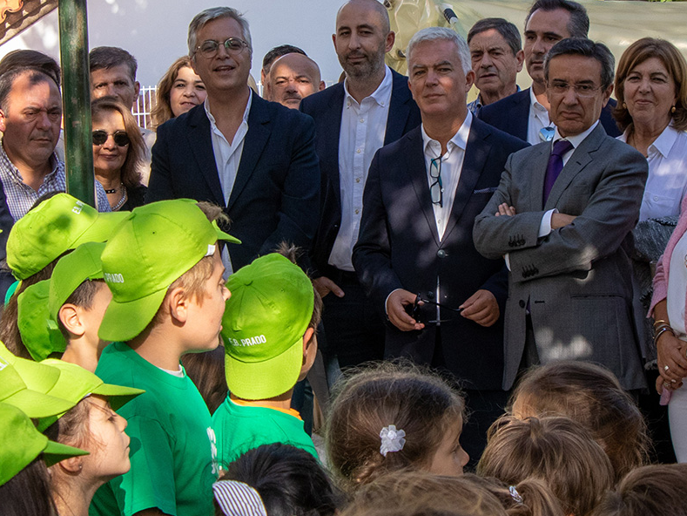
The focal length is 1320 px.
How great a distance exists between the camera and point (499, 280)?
515cm

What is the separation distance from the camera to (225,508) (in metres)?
2.32

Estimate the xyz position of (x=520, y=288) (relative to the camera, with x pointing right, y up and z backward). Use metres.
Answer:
(0.67, -0.12, -4.96)

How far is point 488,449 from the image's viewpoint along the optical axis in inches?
115

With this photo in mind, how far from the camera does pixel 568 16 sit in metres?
6.24

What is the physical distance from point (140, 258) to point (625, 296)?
219 centimetres

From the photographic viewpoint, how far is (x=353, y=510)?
1.75 m

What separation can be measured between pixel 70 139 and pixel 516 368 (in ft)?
6.37

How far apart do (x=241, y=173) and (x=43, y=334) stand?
6.59 ft

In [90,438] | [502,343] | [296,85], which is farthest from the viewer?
[296,85]

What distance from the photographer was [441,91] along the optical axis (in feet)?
17.3

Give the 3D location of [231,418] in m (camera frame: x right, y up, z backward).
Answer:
(-0.29, -0.42, -3.47)

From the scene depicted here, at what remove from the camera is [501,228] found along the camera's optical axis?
15.9ft

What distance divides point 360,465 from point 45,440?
98 cm

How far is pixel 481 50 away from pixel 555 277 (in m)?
1.92

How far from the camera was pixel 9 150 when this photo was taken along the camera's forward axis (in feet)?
18.0

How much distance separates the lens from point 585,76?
502 cm

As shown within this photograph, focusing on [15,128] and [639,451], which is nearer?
[639,451]

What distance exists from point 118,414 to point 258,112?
9.31ft

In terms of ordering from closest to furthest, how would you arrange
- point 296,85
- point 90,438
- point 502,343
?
point 90,438, point 502,343, point 296,85

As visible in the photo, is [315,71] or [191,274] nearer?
[191,274]

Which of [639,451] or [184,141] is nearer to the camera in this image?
[639,451]

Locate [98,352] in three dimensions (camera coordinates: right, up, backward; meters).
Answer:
(-0.66, -0.25, -3.57)
